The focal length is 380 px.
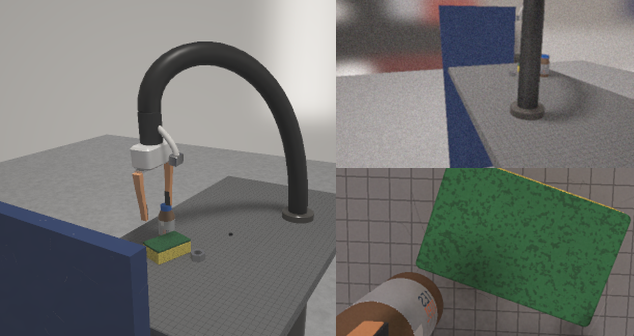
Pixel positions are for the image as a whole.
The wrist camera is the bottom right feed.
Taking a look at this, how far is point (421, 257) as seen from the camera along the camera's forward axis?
0.690 ft

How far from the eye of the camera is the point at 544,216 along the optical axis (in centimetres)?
19.7

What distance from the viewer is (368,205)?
0.810 ft

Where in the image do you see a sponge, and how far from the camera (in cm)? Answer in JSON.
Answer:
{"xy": [521, 240], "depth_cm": 20.1}

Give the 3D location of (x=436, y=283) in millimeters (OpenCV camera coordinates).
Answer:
(-31, 20, 252)

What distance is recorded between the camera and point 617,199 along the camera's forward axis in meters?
0.225

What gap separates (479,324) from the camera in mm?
253

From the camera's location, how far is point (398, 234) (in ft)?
0.814

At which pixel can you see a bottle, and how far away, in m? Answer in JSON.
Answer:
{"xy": [405, 316], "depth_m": 0.197}

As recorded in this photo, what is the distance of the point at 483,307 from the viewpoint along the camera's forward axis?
0.250 m

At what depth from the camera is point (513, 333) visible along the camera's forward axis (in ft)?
0.825
